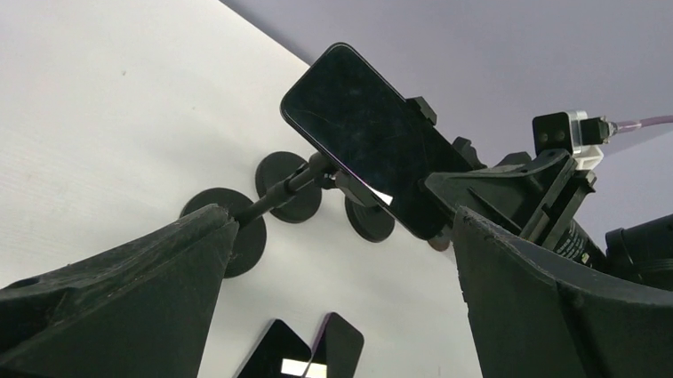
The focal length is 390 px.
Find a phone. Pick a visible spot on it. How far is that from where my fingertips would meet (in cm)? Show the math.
Where the fingertips would meet: pixel (339, 211), depth: about 14.9 cm
Phone: pixel (345, 108), depth: about 25.9 cm
Forward = object depth - fingertip depth = 25.9 - 14.9 = 11.0 cm
Right of the fingertips: about 0.0 cm
Down from the fingertips: about -5.7 cm
Total distance = sqrt(forward^2 + right^2 + down^2) = sqrt(11.0^2 + 0.0^2 + (-5.7)^2) = 12.4 cm
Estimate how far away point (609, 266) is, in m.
0.293
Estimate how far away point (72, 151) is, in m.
0.401
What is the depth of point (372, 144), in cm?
26.3
